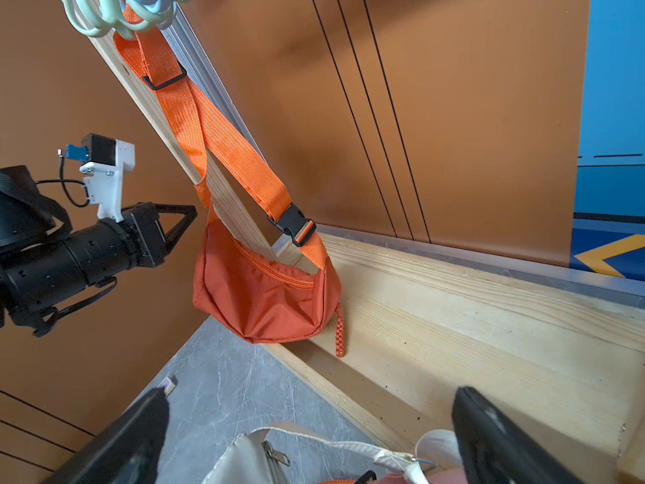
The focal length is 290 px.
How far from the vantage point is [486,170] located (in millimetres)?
403

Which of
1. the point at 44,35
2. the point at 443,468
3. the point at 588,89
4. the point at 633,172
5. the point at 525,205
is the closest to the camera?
the point at 443,468

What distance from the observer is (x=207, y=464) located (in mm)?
423

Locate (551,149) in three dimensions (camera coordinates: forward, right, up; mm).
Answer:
(341, 261, 99)

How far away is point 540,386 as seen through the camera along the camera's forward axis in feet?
1.070

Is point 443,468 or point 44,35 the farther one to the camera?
point 44,35

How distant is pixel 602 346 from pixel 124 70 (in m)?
0.650

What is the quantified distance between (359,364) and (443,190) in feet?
0.922

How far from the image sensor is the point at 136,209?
30.8 cm

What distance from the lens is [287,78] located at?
1.635 ft

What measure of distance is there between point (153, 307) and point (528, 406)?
2.193 ft

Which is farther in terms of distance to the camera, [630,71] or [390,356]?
[390,356]

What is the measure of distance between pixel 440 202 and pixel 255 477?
16.91 inches

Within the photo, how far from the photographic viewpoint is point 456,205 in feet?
1.550

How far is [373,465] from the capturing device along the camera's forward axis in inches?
13.50

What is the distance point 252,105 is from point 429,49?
385 millimetres

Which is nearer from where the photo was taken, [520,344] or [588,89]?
[588,89]

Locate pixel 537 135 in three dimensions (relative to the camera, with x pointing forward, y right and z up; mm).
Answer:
(339, 245, 114)

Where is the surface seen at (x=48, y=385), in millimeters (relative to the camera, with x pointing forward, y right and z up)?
(518, -506, -247)

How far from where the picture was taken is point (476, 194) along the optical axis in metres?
0.437

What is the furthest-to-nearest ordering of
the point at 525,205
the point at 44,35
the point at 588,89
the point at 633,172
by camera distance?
the point at 44,35 > the point at 525,205 > the point at 633,172 > the point at 588,89

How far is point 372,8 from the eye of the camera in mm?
346

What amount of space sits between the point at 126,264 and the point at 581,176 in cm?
52.3
